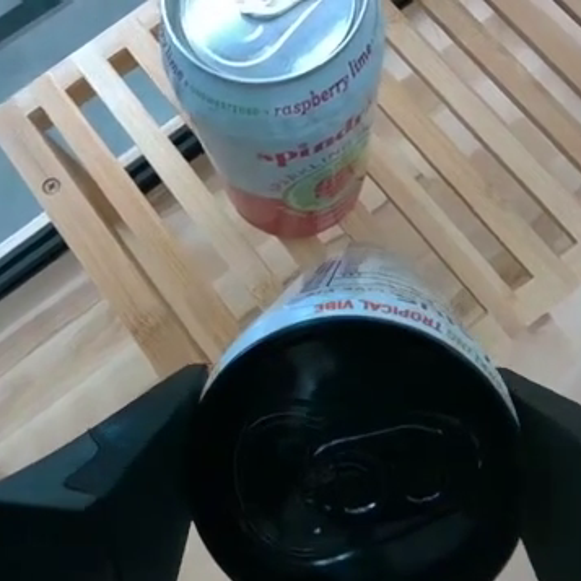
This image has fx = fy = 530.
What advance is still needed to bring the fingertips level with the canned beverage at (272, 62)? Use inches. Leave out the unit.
1.9
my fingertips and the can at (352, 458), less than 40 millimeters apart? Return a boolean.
true
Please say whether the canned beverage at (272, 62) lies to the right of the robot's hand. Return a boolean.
false
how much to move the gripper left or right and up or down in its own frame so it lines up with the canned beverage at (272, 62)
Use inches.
left: 0.7 / up: 2.6
